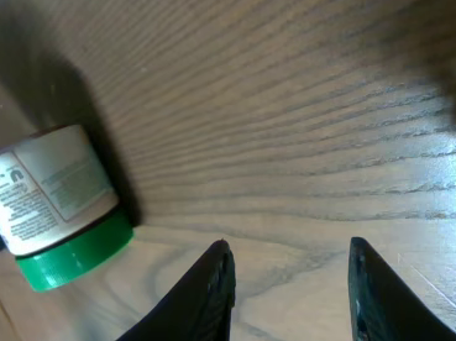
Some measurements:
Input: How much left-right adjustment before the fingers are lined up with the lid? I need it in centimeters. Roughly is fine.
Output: left 13 cm
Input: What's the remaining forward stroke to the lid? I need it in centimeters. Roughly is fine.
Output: about 11 cm
